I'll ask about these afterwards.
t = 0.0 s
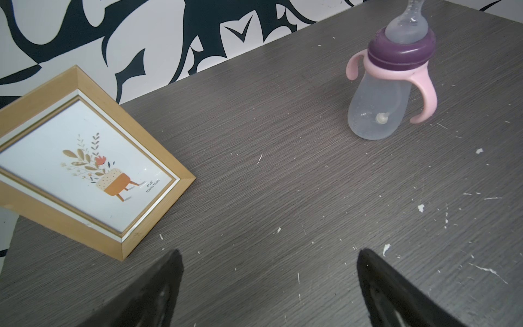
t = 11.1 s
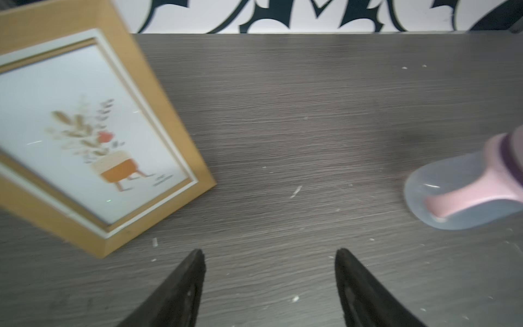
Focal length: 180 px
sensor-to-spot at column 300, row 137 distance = 300 millimetres
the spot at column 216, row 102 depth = 317 millimetres
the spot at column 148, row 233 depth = 223 millimetres
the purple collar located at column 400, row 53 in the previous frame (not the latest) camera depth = 199 millimetres
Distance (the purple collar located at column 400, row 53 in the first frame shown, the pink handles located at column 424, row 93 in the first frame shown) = 53 millimetres
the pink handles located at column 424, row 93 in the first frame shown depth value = 211 millimetres
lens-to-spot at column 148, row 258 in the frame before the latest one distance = 257 millimetres
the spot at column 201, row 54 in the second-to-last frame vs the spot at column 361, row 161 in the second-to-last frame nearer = the spot at column 361, row 161 in the second-to-last frame
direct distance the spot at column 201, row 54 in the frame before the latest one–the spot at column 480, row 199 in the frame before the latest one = 615 millimetres
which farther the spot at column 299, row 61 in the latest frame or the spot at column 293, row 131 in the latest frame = the spot at column 299, row 61 in the latest frame
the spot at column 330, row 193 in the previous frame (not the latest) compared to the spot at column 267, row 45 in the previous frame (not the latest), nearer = the spot at column 330, row 193 in the previous frame (not the latest)
